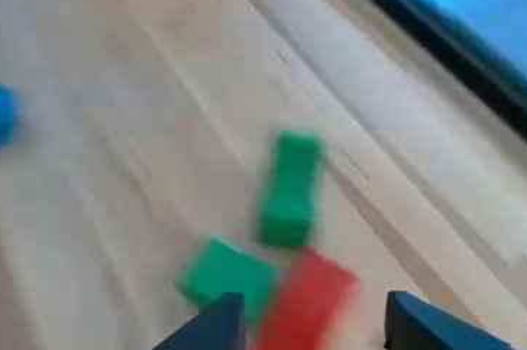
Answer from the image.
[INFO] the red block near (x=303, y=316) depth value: 22 centimeters
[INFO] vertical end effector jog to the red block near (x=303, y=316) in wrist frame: 6 centimeters down
